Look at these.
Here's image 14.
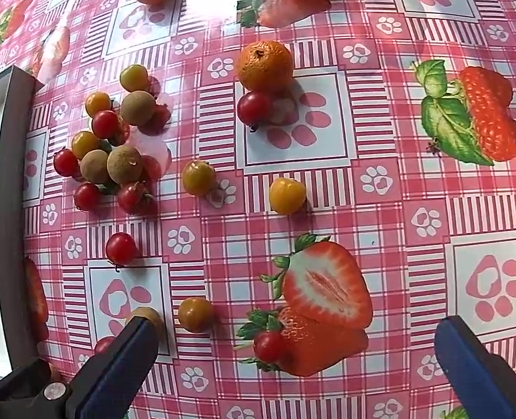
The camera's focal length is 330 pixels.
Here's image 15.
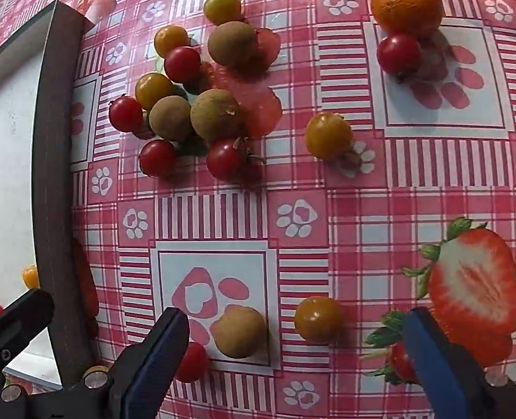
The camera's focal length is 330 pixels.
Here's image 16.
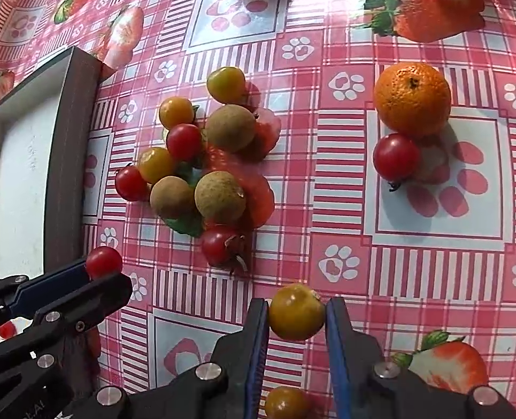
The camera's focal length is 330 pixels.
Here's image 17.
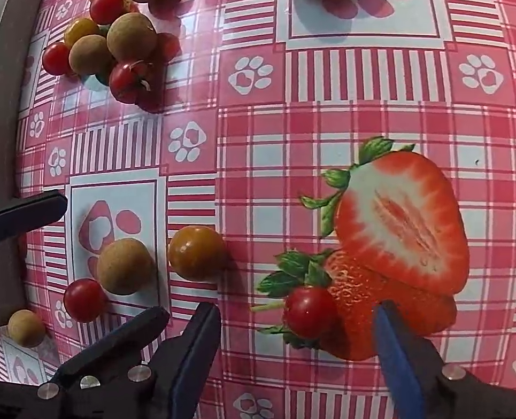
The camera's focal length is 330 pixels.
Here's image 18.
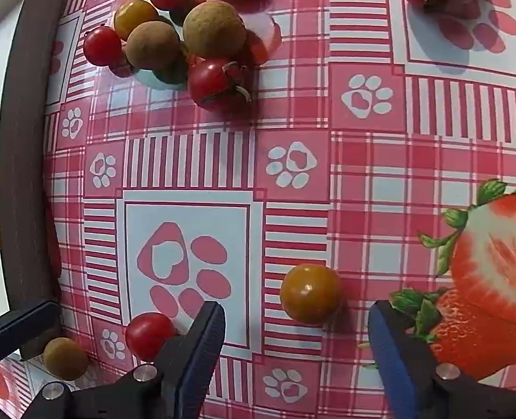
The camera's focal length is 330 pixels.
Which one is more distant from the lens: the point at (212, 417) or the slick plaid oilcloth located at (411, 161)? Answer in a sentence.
The point at (212, 417) is the more distant one.
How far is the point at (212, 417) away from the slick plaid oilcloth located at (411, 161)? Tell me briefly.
approx 14.8 cm
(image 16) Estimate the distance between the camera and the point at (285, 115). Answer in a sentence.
That's 17.2 cm.
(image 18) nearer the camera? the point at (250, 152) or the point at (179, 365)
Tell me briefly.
Closer: the point at (179, 365)
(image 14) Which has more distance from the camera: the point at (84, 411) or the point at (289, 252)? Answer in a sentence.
I'd go with the point at (289, 252).
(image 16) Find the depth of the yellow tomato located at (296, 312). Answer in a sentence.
The depth is 10.6 cm.
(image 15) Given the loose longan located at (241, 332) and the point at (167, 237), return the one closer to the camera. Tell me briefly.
Going with the loose longan located at (241, 332).
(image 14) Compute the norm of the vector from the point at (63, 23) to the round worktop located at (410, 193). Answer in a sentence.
The distance is about 37.6 cm.
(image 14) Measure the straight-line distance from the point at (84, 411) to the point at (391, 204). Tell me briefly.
About 18.3 cm.
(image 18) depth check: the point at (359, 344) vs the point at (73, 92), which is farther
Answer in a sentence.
The point at (73, 92) is deeper.
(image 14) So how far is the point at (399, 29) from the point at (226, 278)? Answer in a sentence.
I get 21.5 cm.
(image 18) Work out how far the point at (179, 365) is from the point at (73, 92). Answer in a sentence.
It's about 16.3 cm.
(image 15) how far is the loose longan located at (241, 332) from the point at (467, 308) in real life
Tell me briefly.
About 10.9 cm apart.
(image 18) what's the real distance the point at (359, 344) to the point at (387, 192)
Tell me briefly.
Around 6.0 cm.
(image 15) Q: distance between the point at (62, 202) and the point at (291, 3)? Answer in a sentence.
It comes to 19.1 cm.
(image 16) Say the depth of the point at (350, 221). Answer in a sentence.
I'd say 15.2 cm.
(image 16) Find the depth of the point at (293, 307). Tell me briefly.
Estimated at 10.7 cm.
